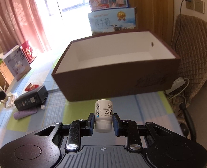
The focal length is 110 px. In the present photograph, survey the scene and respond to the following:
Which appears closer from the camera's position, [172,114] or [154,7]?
[172,114]

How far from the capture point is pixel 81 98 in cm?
33.2

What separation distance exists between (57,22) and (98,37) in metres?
1.46

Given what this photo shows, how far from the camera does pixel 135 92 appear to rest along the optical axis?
31.0cm

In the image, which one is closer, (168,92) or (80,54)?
(80,54)

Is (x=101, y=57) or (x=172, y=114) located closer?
(x=172, y=114)

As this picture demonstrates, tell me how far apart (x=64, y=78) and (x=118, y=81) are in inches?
5.64

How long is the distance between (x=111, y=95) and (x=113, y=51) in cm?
24.6

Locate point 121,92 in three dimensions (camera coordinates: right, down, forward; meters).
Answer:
(0.052, 0.025, 0.312)

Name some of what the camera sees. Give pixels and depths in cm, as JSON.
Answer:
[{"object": "brown open cardboard box", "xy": [118, 71], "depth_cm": 25.5}, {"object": "small white pill bottle", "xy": [103, 115], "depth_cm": 12.3}, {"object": "black carton", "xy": [31, 100], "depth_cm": 31.7}, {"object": "lilac tube", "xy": [25, 113], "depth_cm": 31.8}]

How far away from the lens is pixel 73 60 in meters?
0.44

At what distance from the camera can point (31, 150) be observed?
1.72 inches

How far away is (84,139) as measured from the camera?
24.3 centimetres

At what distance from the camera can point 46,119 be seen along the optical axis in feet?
1.00

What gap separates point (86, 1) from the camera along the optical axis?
4.350 ft

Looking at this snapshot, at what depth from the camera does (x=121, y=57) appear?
18.83 inches

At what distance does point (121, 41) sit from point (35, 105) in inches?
17.53

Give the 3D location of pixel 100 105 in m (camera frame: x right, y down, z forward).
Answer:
(-0.004, 0.027, 0.136)
